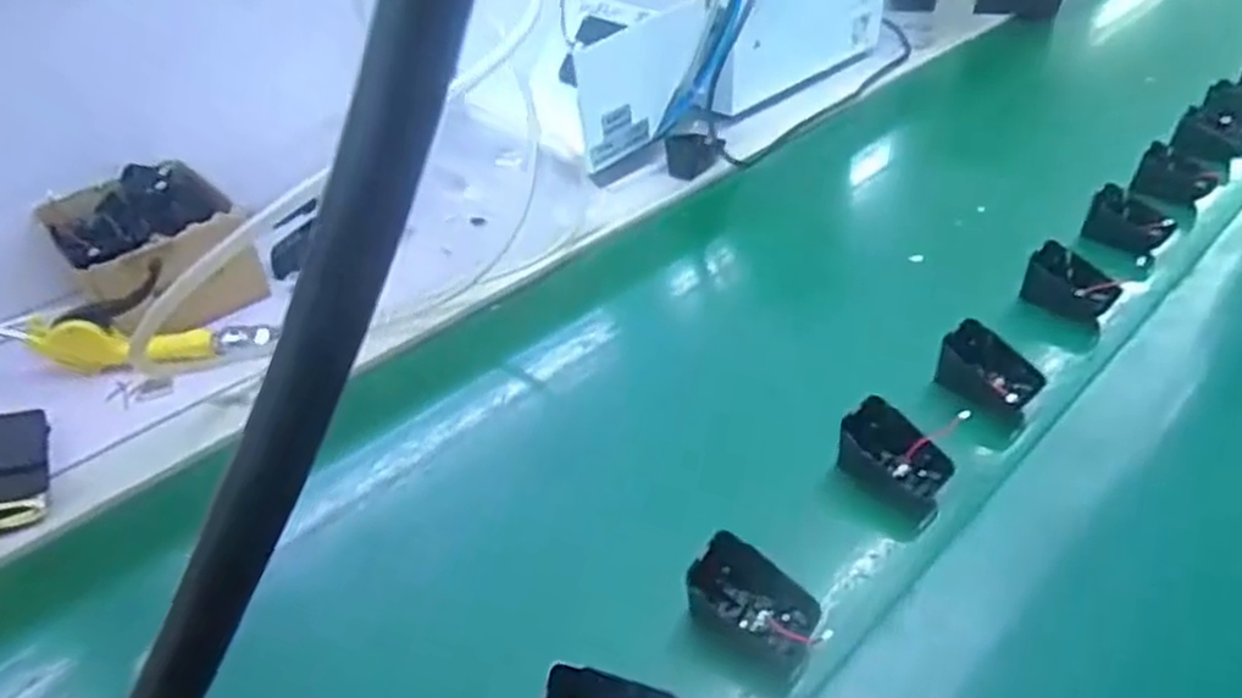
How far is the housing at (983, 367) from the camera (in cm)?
57.9
